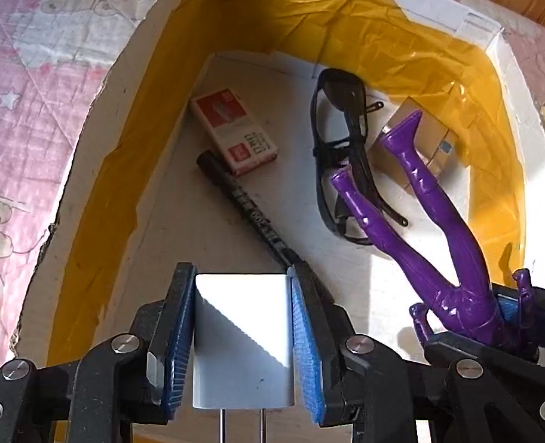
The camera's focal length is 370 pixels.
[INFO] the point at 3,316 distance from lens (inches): 7.4
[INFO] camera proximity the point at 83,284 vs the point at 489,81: point at 83,284
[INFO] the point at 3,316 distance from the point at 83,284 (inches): 4.0
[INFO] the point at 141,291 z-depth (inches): 8.3
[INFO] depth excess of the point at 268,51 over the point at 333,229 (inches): 1.5
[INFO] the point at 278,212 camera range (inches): 9.6
